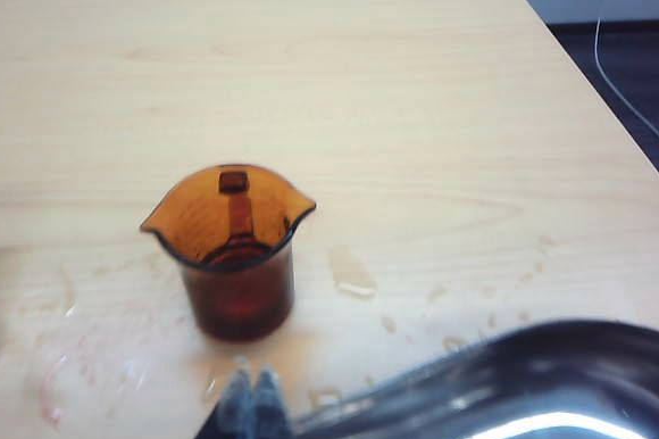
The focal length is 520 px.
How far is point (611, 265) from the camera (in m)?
0.261
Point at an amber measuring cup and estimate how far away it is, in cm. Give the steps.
Pixel: (230, 220)
Endpoints: (201, 171), (287, 314)
Span in the image = √((287 − 201)² + (314 − 171)²) = 167 px
True span ≈ 7.7 cm
Distance from the camera = focal length × true span ÷ span in the image = 520 × 7.7 ÷ 167 = 24.0 cm
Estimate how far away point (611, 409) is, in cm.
18.3
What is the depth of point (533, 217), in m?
0.285
